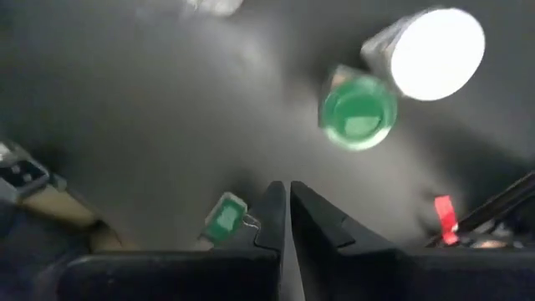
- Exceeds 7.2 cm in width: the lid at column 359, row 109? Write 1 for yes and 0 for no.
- 0
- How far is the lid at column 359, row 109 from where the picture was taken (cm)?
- 16.1 cm.
